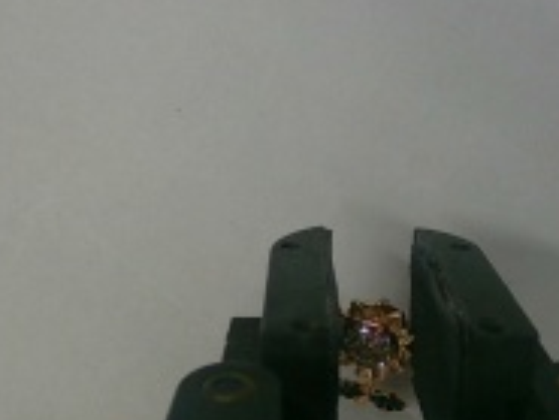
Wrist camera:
> Has pixel (551, 116) got more than 6 centimetres of space between it and the camera? Answer in JSON.
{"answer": true}
> Between the small gold jewelled ornament seen at (373, 342) and pixel (551, 116), how far is it in cm? Answer in JSON.
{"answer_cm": 5.4}
> Looking at this photo, is the small gold jewelled ornament seen at (373, 342) or pixel (182, 225) farther from where the picture was taken? Answer in JSON.
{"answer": "pixel (182, 225)"}
> Is pixel (255, 379) nearer to the point the photo was taken from than pixel (197, 339)? Answer in JSON.
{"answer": true}
> So how far away from us is pixel (74, 397) in this picture in cm? Answer in JSON.
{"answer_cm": 14.0}
